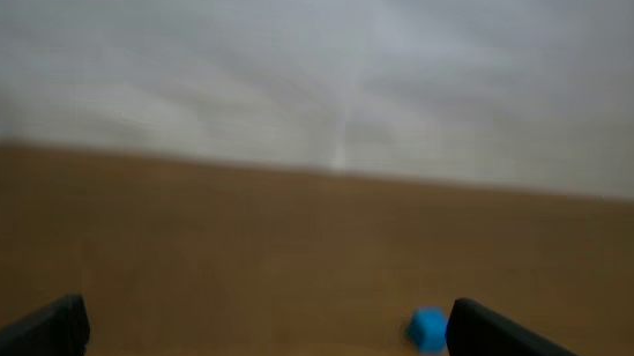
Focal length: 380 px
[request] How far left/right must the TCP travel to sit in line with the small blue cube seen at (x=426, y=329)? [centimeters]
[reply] Something like 13.6 cm to the right.
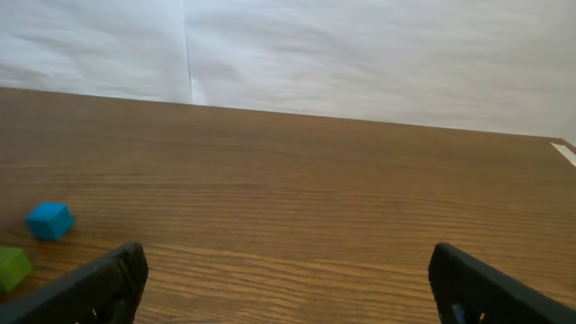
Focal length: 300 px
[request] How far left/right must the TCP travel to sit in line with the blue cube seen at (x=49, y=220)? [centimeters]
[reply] Something like 24.4 cm to the left.
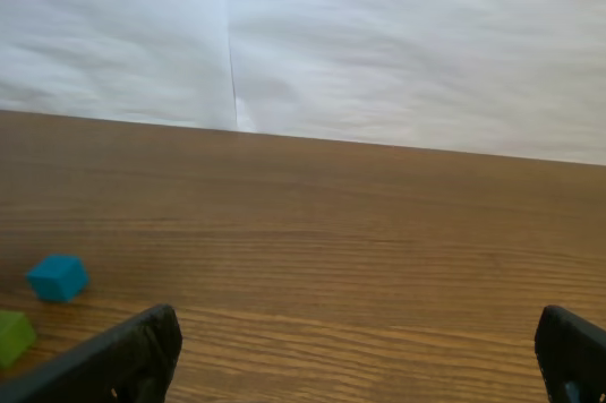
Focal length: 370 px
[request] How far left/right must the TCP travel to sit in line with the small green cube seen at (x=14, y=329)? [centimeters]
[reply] Something like 23.9 cm to the left.
